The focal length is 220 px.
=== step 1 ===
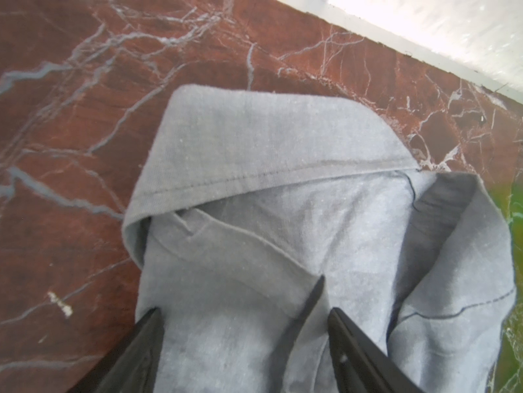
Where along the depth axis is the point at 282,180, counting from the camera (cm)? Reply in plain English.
From the viewpoint of this photo, the point at 282,180 is 10.9 centimeters away.

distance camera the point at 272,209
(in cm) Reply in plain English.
The camera's distance to the point at 272,209 comes out to 11.1 centimeters.

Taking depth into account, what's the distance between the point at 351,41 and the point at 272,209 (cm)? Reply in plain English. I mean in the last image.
The actual distance between the point at 351,41 and the point at 272,209 is close to 13.2 centimeters.

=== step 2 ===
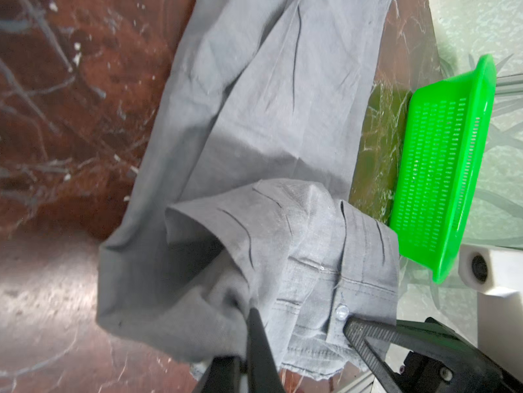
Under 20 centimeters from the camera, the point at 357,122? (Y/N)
N.

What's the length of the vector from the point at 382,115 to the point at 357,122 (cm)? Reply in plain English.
The straight-line distance between the point at 382,115 and the point at 357,122 is 12.7 centimeters.

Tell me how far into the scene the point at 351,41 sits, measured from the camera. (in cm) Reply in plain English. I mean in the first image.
Seen from the camera, the point at 351,41 lies at a depth of 16.0 centimeters.

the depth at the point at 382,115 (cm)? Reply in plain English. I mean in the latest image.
The range from the camera to the point at 382,115 is 37.2 centimeters.

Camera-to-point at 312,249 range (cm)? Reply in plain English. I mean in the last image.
The point at 312,249 sits 16.2 centimeters from the camera.

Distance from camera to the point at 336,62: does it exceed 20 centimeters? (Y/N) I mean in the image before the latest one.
N.

